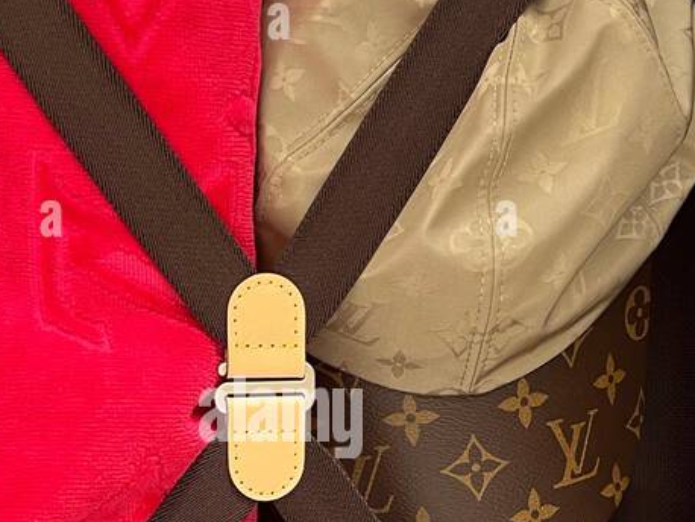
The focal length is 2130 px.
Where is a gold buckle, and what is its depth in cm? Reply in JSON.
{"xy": [266, 386], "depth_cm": 66.3}
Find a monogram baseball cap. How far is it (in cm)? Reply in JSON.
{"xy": [492, 223], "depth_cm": 67.2}
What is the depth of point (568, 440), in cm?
72.0
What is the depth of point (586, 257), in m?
0.687
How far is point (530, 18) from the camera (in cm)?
67.3
